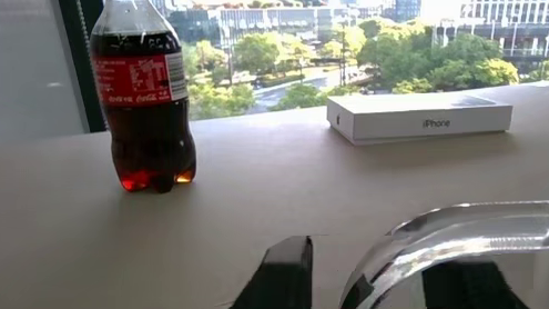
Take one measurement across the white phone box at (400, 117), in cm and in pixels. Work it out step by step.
Actual span ≈ 18.3 cm
Edges: (327, 120), (511, 114)
Span in the image = √((511 − 327)² + (120 − 114)²) = 184 px
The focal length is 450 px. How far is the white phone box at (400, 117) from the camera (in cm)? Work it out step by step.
Depth = focal length × actual span / span in the image = 450 × 18.3 / 184 = 44.8 cm
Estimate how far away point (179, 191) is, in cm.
30.6
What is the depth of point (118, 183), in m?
0.32
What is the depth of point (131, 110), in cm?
28.8
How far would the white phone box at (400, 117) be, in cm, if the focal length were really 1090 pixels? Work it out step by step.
Depth = focal length × actual span / span in the image = 1090 × 18.3 / 184 = 108.4 cm
